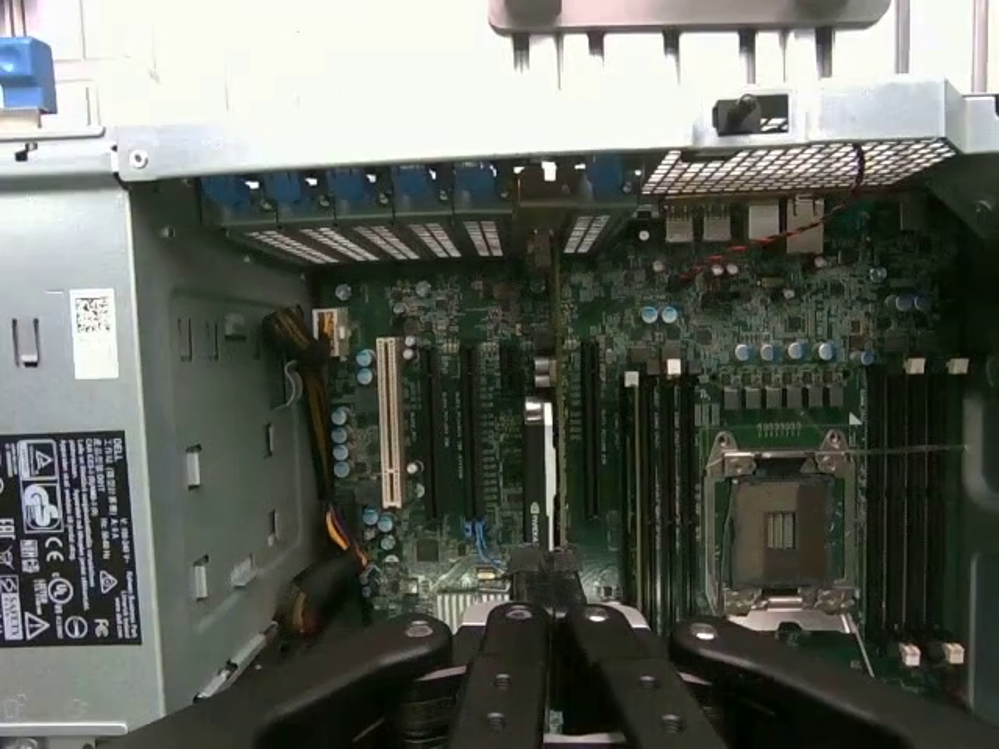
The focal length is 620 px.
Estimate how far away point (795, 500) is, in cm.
31.1
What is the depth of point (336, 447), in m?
0.32
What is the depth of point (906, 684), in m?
0.31
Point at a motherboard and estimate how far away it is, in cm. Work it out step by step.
Pixel: (715, 417)
Opposite edges: (335, 459), (959, 443)
Span in pixels = √((959 − 335)² + (459 − 443)²) = 624 px
Physical span ≈ 31.7 cm
Distance = focal length × physical span / span in pixels = 620 × 31.7 / 624 = 31.5 cm
